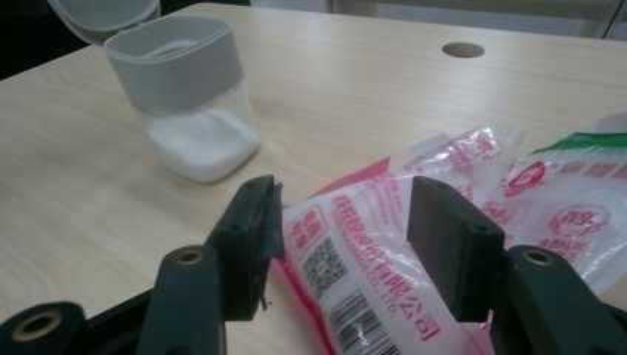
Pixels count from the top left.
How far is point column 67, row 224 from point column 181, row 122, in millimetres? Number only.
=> 122
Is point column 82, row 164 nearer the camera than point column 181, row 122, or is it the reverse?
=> point column 181, row 122
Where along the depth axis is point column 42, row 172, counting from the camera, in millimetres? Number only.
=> 289
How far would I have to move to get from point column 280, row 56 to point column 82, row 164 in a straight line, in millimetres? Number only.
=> 264
